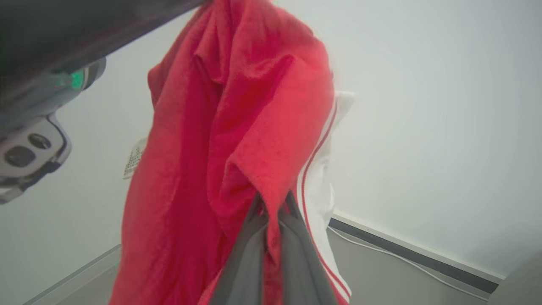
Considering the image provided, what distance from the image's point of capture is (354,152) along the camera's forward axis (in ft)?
2.099

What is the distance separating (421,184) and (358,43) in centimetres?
40.2

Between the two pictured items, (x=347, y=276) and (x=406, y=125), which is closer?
(x=406, y=125)

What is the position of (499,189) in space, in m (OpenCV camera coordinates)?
(0.520, 0.047, 0.453)

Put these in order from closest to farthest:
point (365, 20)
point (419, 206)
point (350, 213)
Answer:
1. point (365, 20)
2. point (419, 206)
3. point (350, 213)

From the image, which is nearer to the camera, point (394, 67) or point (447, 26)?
point (447, 26)

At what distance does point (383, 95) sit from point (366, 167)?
0.213 meters

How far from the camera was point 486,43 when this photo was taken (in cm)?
37.6

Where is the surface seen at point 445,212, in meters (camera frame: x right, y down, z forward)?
(0.467, 0.115, 0.547)

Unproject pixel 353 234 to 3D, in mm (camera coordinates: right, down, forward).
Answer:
(303, 239, 762)

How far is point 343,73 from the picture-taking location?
0.568m

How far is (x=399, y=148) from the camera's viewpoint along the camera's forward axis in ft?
1.824

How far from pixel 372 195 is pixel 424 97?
0.312 metres

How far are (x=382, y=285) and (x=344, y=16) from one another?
750 millimetres

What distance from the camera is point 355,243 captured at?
763mm

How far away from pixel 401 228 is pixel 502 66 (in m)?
0.471

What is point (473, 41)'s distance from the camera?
387 millimetres

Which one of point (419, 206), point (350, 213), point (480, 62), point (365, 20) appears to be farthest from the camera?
point (350, 213)

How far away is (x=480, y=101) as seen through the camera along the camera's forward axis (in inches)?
16.39

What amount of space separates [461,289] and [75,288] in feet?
3.579

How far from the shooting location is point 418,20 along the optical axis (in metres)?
0.428

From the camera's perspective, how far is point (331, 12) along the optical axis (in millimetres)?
525

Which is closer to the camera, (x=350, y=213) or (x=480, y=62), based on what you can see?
(x=480, y=62)
